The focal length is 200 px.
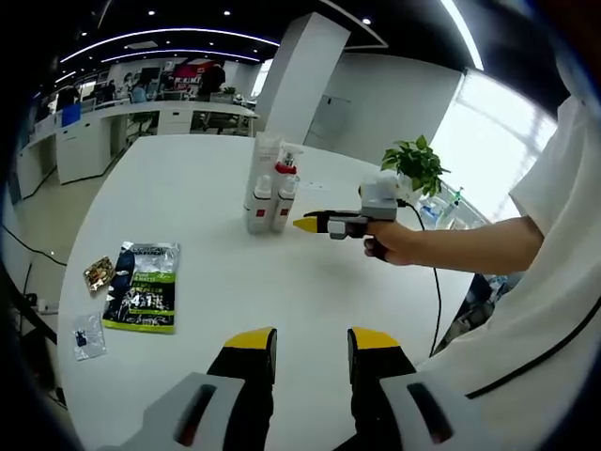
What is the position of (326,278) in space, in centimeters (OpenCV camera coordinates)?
(3.0, 7.2, 35.1)

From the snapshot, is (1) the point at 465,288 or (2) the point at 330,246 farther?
(1) the point at 465,288

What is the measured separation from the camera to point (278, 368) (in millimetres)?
201

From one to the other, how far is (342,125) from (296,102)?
946mm

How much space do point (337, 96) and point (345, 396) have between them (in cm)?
378.6

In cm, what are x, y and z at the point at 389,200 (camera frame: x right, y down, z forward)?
(13.2, -6.2, 30.8)

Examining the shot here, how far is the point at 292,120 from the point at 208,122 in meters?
1.44

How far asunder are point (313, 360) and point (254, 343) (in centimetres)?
17.7

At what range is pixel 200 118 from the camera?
246.0cm

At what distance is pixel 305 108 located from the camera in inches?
93.91

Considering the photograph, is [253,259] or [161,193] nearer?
[253,259]

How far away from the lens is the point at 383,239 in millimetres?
321

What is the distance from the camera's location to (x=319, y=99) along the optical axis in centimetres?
235.7

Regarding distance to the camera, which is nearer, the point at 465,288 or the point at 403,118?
the point at 465,288

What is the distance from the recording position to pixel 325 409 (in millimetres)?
172

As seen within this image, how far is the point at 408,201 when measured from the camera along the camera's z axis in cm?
100.2

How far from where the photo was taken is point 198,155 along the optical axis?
1.897ft
